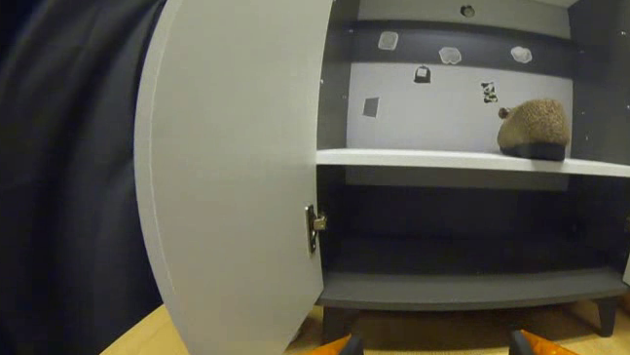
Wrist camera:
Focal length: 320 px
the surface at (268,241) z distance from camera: 29.1 cm.
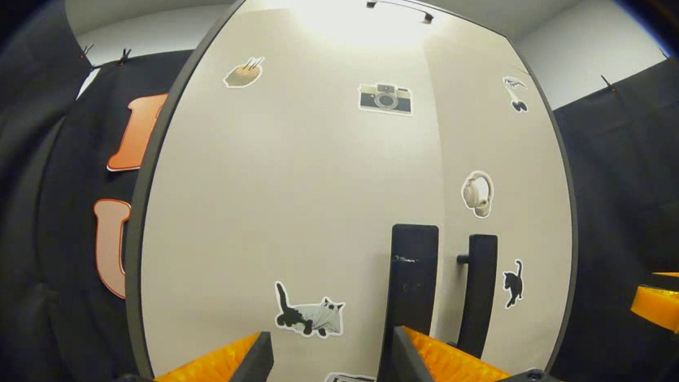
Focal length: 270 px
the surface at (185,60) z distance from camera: 66.7 cm.
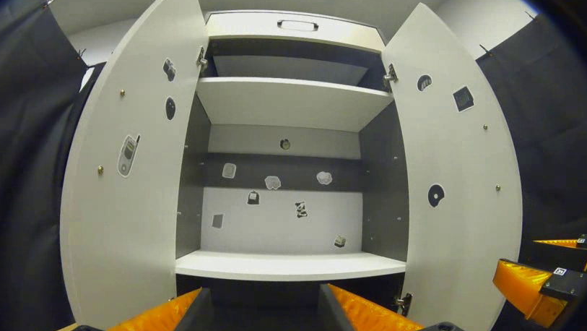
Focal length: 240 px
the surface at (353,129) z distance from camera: 77.6 cm.
